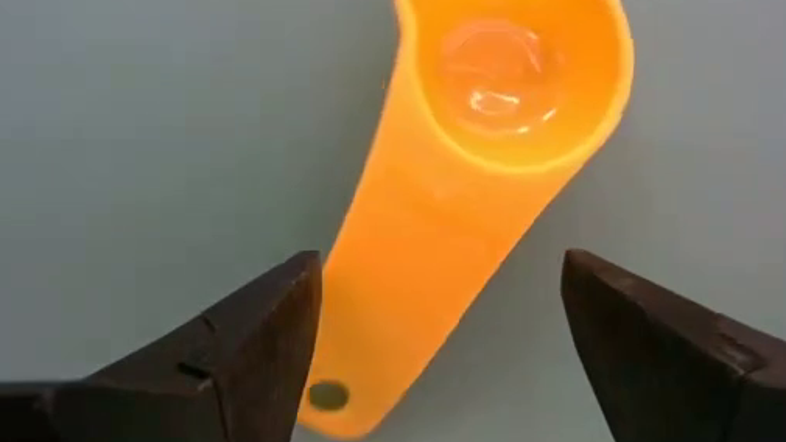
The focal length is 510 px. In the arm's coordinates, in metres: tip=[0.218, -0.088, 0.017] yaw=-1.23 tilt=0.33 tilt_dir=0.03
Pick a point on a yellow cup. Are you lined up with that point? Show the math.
Yellow cup: at (480, 148)
Where the gripper would land: (451, 279)
Error right in the image: about 0.003 m
Error up in the image: about 0.027 m
Image right, in the arm's axes = (cos(yaw), sin(yaw)) = (cos(-1.23), sin(-1.23)) = (0.334, -0.942)
Image up, in the arm's axes = (-sin(yaw), cos(yaw)) = (0.942, 0.334)
Move = error right * image right + error up * image up = 0.003 * (0.334, -0.942) + 0.027 * (0.942, 0.334) = (0.026, 0.006) m
Target = tip + move = (0.218, -0.088) + (0.026, 0.006) = (0.244, -0.082) m
Length of the move = sqrt(0.026^2 + 0.006^2) = 0.027 m
Lined up (within 0.02 m)? 0.027 >= 0.02, so no
